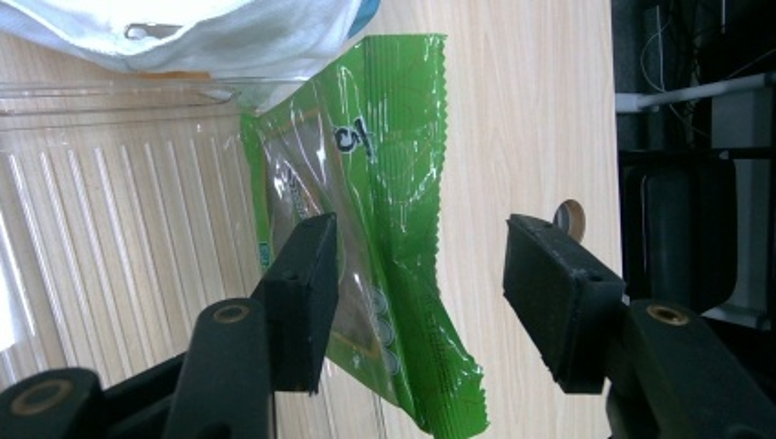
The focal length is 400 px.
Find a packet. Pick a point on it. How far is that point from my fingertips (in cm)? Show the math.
Where the fingertips would meet: pixel (418, 242), depth ≈ 11.2 cm
Packet: pixel (346, 145), depth ≈ 10.0 cm
Ahead = object depth − fingertip depth = 10.0 − 11.2 = -1.2 cm
Right of the fingertips ≈ -1.9 cm
Down from the fingertips ≈ -2.5 cm
Straight-line distance = √(ahead² + right² + down²) = √((-1.2)² + (-1.9)² + (-2.5)²) = 3.4 cm
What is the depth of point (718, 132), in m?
1.25
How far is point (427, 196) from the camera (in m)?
0.09
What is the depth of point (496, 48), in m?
0.31
